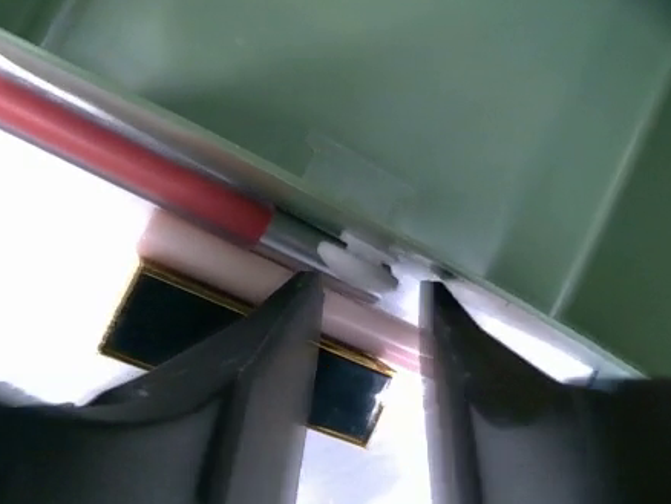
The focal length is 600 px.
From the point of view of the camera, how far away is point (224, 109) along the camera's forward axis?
0.160 m

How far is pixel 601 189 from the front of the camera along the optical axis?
206 millimetres

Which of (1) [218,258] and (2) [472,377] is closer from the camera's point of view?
(2) [472,377]

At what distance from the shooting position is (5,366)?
0.155m

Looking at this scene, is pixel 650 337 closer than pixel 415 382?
Yes

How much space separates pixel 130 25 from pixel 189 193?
0.160ft

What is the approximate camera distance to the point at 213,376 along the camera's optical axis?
8.7 cm

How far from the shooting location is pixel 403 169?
7.05 inches

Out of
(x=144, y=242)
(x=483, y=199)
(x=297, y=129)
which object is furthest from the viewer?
(x=483, y=199)

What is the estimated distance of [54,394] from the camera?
0.159 meters

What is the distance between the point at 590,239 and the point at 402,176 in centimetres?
7.7

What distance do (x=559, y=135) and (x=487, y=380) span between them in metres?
0.139

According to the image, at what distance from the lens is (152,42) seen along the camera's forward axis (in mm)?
153

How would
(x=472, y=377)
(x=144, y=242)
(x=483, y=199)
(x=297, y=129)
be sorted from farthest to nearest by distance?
(x=483, y=199), (x=297, y=129), (x=144, y=242), (x=472, y=377)

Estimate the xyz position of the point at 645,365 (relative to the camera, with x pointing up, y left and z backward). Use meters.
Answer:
(-0.032, -0.086, -0.161)

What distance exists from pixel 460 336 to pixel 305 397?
4.3cm

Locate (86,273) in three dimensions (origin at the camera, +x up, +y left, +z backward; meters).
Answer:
(-0.005, 0.063, -0.159)

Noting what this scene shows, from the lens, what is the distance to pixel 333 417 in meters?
0.161

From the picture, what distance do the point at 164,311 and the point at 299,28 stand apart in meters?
0.084

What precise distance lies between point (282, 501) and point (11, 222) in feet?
0.316

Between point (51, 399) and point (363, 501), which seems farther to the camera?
point (363, 501)

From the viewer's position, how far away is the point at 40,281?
15.6cm

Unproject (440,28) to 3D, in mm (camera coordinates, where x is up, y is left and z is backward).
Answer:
(68, -32, -179)
